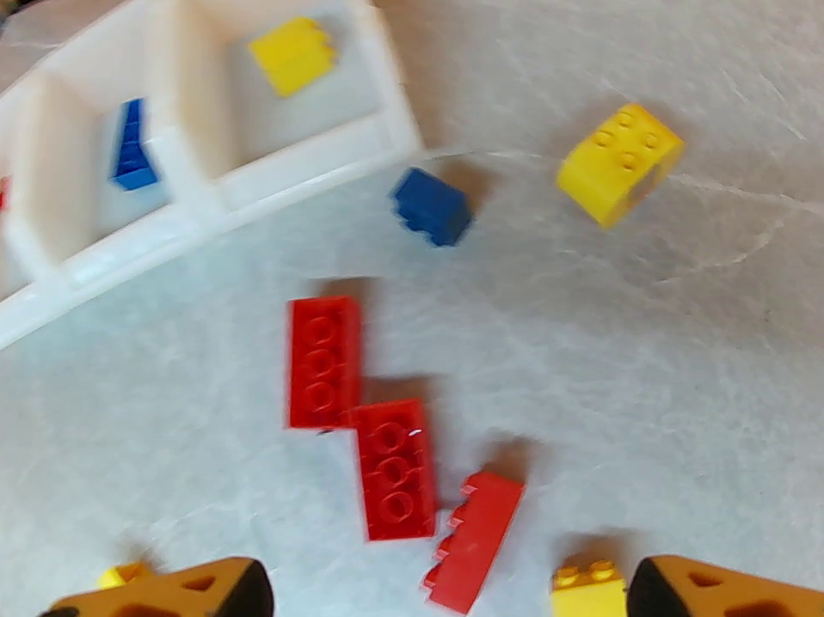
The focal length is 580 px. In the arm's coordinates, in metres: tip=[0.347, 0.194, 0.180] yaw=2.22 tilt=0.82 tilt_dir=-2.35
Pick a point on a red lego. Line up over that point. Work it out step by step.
Red lego: pixel (394, 445)
Spot straight below the gripper: (498, 514)
Error right in the picture ≈ -0.049 m
Error up in the picture ≈ 0.032 m
Picture right, in the arm's axes = (cos(yaw), sin(yaw)) = (cos(2.22), sin(2.22)) = (-0.605, 0.797)
Picture up, in the arm's axes = (-sin(yaw), cos(yaw)) = (-0.797, -0.605)
Move = error right × picture right + error up × picture up = -0.049 × (-0.605, 0.797) + 0.032 × (-0.797, -0.605) = (0.004, -0.058) m
Target = tip + move = (0.347, 0.194) + (0.004, -0.058) = (0.351, 0.136) m
Distance to move = √(0.004² + (-0.058)²) = 0.058 m
Lined up already (within 0.02 m)? 0.058 ≥ 0.02, so no
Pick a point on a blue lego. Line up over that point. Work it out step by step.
Blue lego: pixel (433, 206)
Spot straight below the gripper: (498, 514)
Error right in the picture ≈ -0.027 m
Error up in the picture ≈ 0.142 m
Picture right, in the arm's axes = (cos(yaw), sin(yaw)) = (cos(2.22), sin(2.22)) = (-0.605, 0.797)
Picture up, in the arm's axes = (-sin(yaw), cos(yaw)) = (-0.797, -0.605)
Move = error right × picture right + error up × picture up = -0.027 × (-0.605, 0.797) + 0.142 × (-0.797, -0.605) = (-0.097, -0.107) m
Target = tip + move = (0.347, 0.194) + (-0.097, -0.107) = (0.250, 0.087) m
Distance to move = √((-0.097)² + (-0.107)²) = 0.144 m
Lined up already (within 0.02 m)? 0.144 ≥ 0.02, so no
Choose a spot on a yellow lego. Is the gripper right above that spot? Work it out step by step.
Yellow lego: pixel (616, 167)
Spot straight below the gripper: (498, 514)
Error right in the picture ≈ 0.062 m
Error up in the picture ≈ 0.153 m
Picture right, in the arm's axes = (cos(yaw), sin(yaw)) = (cos(2.22), sin(2.22)) = (-0.605, 0.797)
Picture up, in the arm's axes = (-sin(yaw), cos(yaw)) = (-0.797, -0.605)
Move = error right × picture right + error up × picture up = 0.062 × (-0.605, 0.797) + 0.153 × (-0.797, -0.605) = (-0.159, -0.043) m
Target = tip + move = (0.347, 0.194) + (-0.159, -0.043) = (0.188, 0.151) m
Distance to move = √((-0.159)² + (-0.043)²) = 0.165 m
Lined up (within 0.02 m)? 0.165 ≥ 0.02, so no
